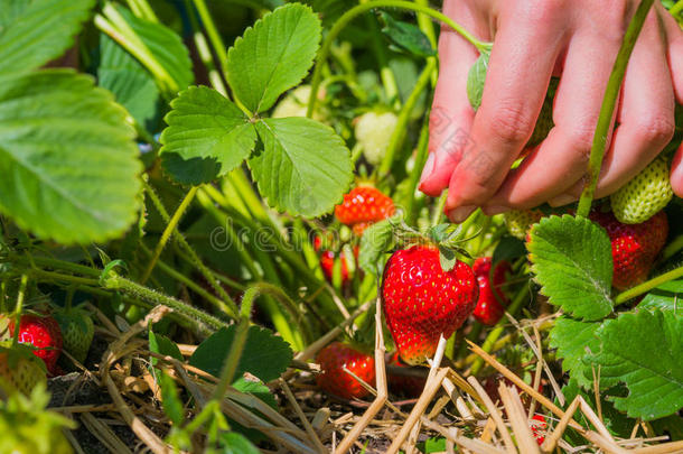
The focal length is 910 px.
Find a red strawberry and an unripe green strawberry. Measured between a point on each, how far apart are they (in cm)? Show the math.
Red strawberry: pixel (424, 300), depth ≈ 28.6 cm
Unripe green strawberry: pixel (643, 194), depth ≈ 28.0 cm
Offset in the image plane ≈ 7.5 cm
Depth offset = 28.6 - 28.0 = 0.6 cm
Total distance = √(offset in the image plane² + depth offset²) = √(7.5² + 0.6²) = 7.5 cm
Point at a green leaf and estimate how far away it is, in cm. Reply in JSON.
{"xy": [301, 166], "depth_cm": 29.0}
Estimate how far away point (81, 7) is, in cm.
22.3
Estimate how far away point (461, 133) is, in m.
0.298
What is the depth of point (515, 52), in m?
0.260
